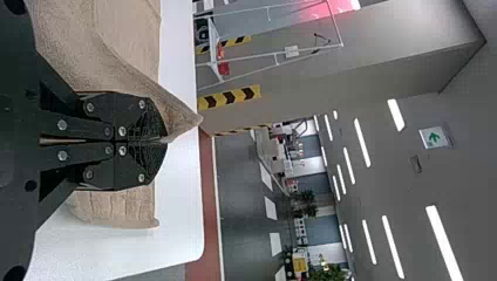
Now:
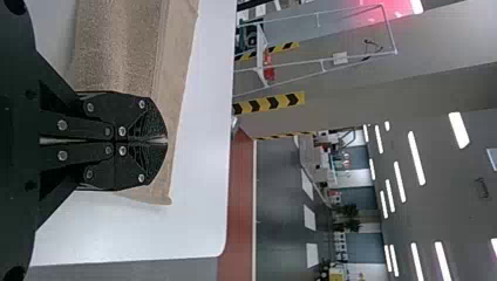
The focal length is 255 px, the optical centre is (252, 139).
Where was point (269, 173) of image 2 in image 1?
[229, 169]
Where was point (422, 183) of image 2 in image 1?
[368, 165]
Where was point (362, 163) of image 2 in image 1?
[315, 151]
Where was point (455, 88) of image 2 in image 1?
[393, 77]
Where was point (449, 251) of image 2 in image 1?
[393, 223]
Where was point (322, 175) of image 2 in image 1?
[279, 165]
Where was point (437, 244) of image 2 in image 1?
[384, 218]
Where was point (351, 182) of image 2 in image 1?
[305, 170]
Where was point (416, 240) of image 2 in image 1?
[366, 217]
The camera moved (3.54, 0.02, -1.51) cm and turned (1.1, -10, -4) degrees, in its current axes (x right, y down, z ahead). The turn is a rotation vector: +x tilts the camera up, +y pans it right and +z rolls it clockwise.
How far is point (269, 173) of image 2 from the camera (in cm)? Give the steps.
Same point in image 1: (229, 169)
Lens distortion: small
Without the rotation = (229, 169) rotated by (-1.1, 10, 4) degrees = (271, 174)
Parallax in x = 271 - 269 = 2 px, too small to triangulate
Depth ≈ 400.0 cm
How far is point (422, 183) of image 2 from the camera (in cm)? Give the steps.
Same point in image 1: (368, 165)
Lens distortion: small
Without the rotation = (368, 165) rotated by (-1.1, 10, 4) degrees = (425, 183)
Parallax in x = 425 - 422 = 3 px, too small to triangulate
Depth ≈ 553.4 cm
